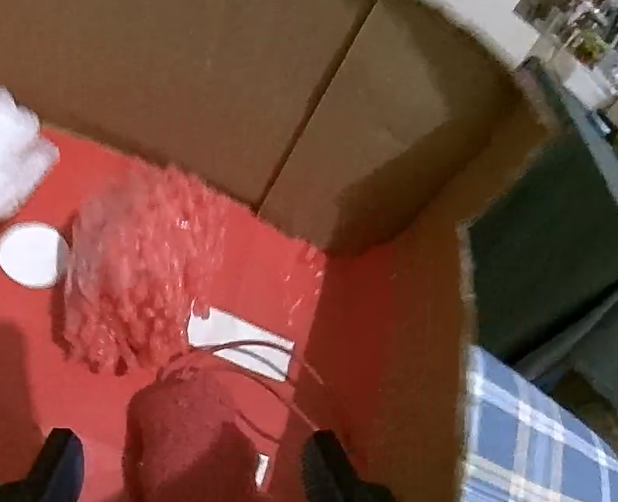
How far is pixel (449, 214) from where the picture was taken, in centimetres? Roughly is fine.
Around 20 cm.

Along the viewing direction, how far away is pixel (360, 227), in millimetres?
Around 241 mm.

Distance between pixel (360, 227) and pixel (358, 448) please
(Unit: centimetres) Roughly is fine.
Around 11 cm.

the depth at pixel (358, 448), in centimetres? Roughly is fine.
Around 17 cm.

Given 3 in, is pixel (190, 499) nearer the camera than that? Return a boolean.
False

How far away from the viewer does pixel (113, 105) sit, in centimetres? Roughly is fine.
Around 21 cm.

